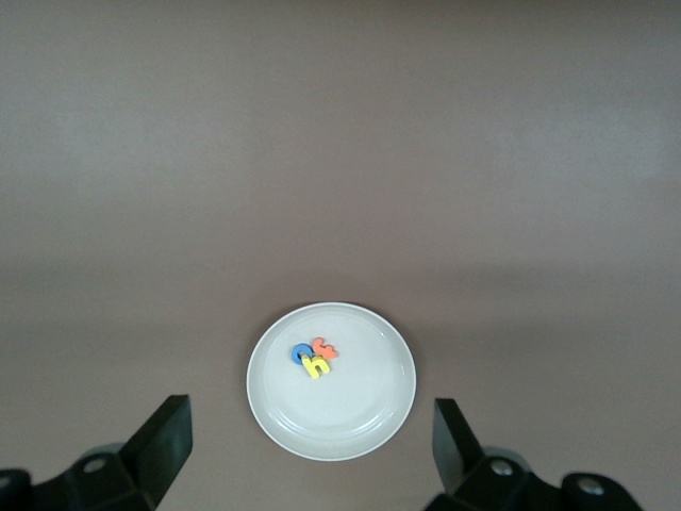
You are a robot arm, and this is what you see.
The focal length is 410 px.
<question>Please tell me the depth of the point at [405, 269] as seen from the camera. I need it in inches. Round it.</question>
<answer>19</answer>
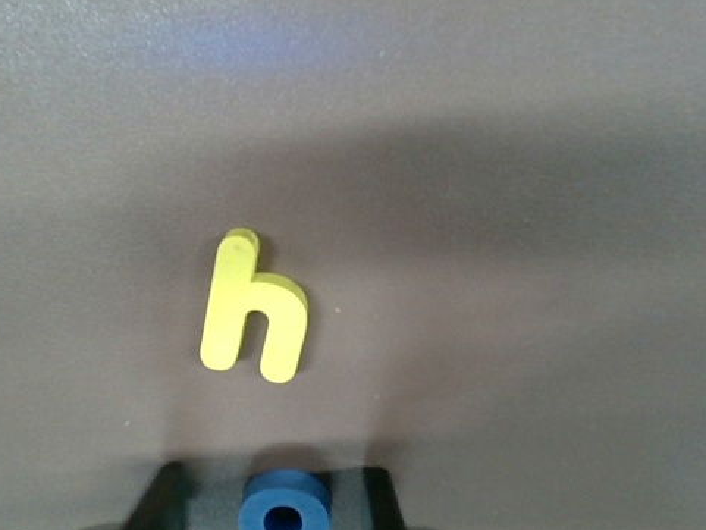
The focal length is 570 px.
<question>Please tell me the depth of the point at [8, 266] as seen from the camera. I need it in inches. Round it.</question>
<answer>5</answer>
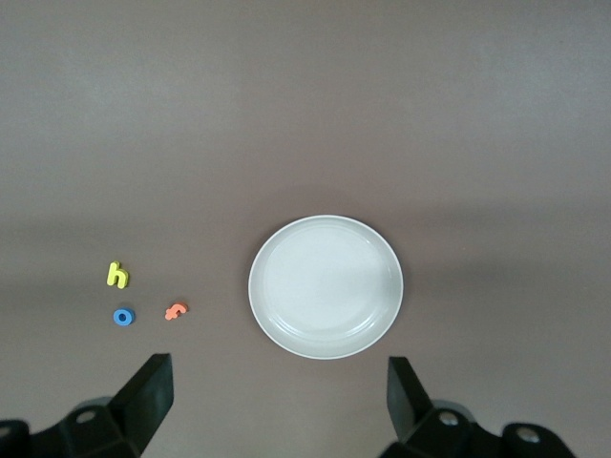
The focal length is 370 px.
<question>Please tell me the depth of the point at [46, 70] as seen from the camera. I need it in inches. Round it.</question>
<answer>17</answer>
